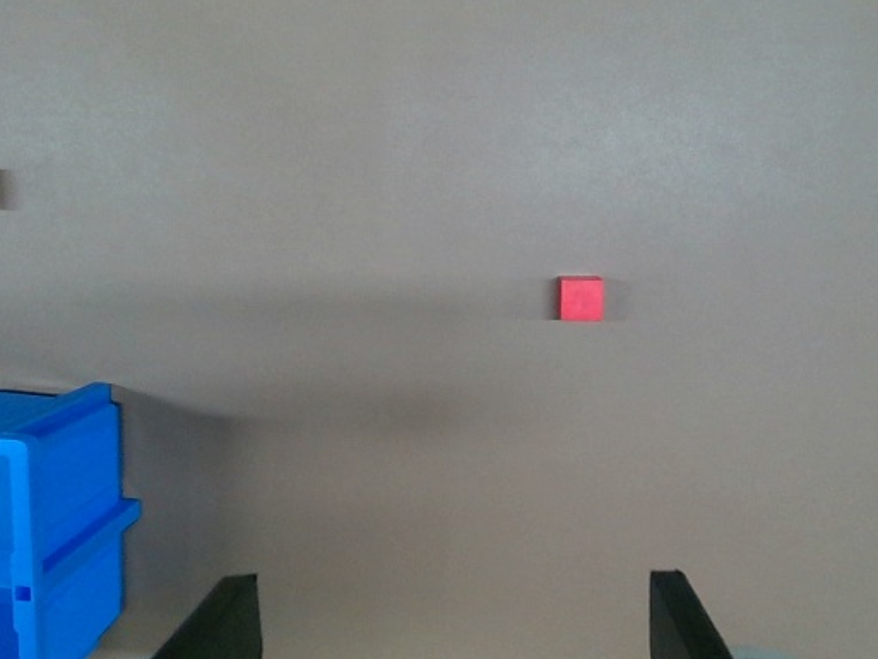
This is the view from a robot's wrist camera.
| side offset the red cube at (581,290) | 8 cm to the right |
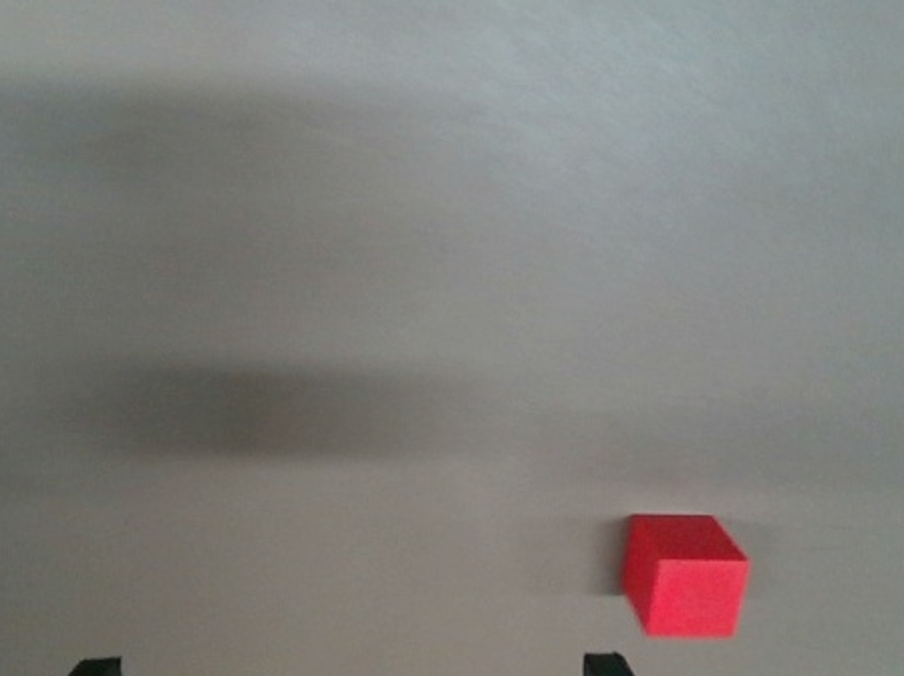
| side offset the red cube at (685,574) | 12 cm to the right |
